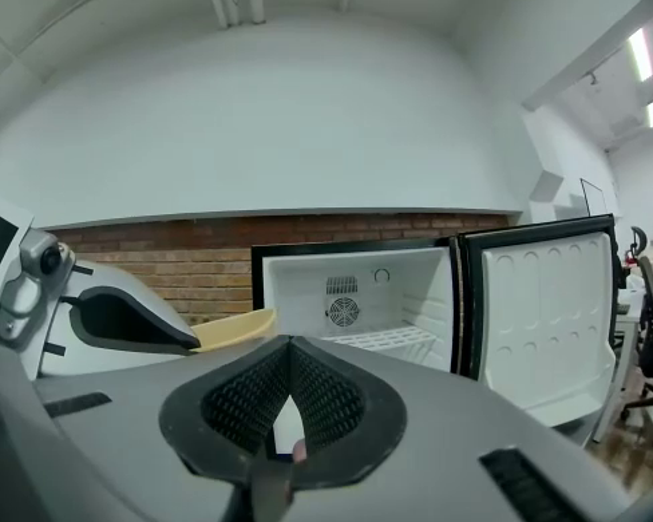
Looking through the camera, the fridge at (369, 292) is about 0.587 meters away.
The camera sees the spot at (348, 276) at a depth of 0.582 meters.
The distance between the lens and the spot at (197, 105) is 0.671 meters.
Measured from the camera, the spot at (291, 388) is 0.104 meters away.
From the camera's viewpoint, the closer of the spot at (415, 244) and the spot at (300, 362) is the spot at (300, 362).
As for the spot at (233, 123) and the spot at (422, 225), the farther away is the spot at (422, 225).
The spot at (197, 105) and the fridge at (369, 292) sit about 1.105 meters from each other.
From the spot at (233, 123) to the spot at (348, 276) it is 0.806 meters.
